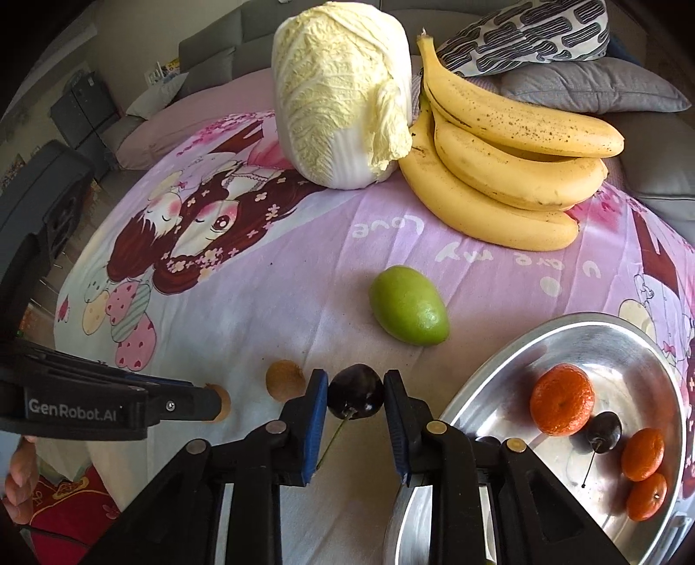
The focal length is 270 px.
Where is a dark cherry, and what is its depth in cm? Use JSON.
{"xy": [355, 391], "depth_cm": 11.2}
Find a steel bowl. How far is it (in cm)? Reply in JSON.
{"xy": [505, 393], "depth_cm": 12.6}
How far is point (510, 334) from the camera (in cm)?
14.8
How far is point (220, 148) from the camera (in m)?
0.331
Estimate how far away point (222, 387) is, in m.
0.158
